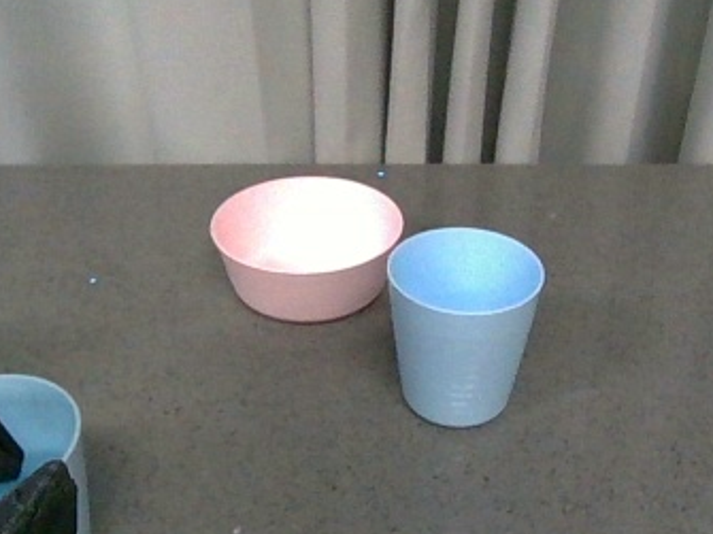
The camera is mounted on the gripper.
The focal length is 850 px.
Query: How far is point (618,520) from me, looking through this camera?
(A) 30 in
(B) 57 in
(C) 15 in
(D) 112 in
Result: C
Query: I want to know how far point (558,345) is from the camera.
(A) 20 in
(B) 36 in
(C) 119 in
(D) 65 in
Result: A
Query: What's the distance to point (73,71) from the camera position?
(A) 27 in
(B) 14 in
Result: A
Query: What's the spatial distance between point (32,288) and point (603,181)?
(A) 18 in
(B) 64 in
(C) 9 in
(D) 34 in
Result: A
